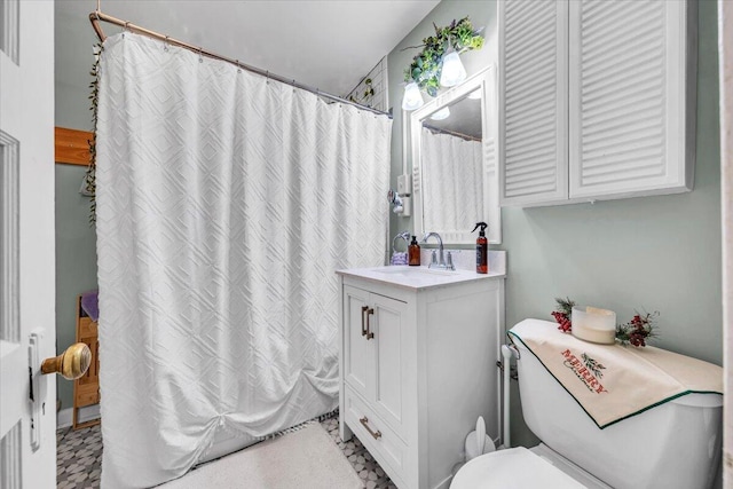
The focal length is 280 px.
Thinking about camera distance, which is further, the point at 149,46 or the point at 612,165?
the point at 149,46

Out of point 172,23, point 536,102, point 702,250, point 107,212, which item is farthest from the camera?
point 172,23

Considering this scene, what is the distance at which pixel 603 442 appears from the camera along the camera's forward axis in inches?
31.8

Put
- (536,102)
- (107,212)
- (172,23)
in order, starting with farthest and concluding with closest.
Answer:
(172,23) → (107,212) → (536,102)

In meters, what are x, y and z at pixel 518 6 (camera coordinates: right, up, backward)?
(0.57, 0.89, -1.06)

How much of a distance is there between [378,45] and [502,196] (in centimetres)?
154

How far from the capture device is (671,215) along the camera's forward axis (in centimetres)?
86

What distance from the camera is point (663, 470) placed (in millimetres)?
702

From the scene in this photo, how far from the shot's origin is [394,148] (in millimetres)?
2117

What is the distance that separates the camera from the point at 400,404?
1.14 meters

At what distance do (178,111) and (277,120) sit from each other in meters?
0.48

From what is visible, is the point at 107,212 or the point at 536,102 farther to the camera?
the point at 107,212

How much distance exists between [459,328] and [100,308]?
152 cm

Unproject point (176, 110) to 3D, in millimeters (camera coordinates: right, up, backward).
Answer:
(-903, 639, -1354)

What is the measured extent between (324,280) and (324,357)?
490 mm

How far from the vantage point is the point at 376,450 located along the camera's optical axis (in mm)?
1286

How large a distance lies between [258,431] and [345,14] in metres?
2.44

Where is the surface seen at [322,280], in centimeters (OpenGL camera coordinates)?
(-28, -22, -179)

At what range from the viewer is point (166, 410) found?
1.31 metres

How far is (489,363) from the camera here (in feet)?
4.17

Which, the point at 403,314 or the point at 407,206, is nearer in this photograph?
the point at 403,314

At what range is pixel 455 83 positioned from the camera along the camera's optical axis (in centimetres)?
150

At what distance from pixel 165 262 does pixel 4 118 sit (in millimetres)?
1063
